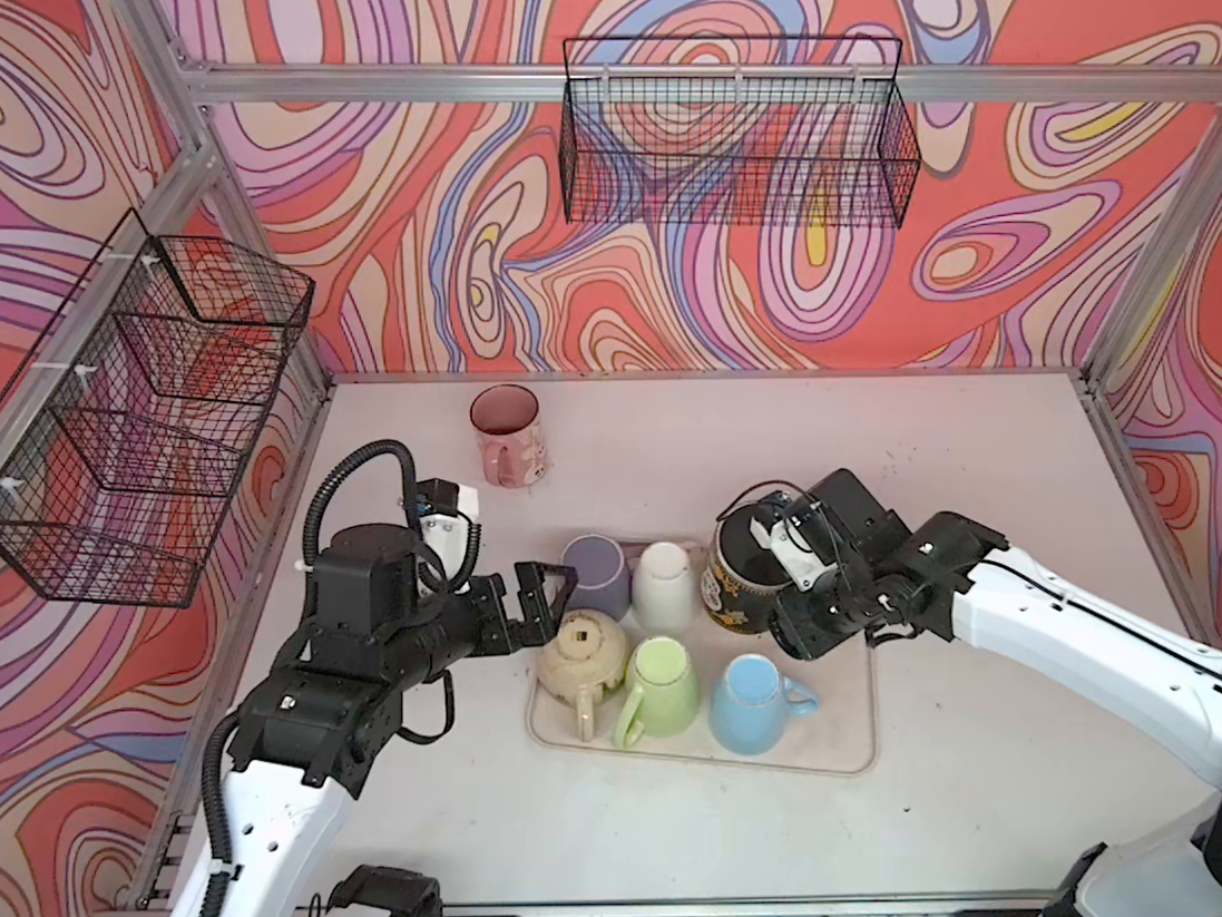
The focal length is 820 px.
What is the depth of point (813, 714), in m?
0.889
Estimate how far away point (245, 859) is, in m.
0.454
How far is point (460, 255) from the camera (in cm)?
111.3
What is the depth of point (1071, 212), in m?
1.065
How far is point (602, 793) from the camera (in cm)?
85.2
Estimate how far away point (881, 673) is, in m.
0.932
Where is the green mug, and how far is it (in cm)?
(662, 695), 82.5 cm
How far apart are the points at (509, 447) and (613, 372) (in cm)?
30.1
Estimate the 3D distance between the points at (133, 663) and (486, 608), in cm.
46.8
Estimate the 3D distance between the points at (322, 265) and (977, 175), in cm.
87.1
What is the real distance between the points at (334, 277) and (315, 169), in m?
0.166
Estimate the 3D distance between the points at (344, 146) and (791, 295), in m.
0.613
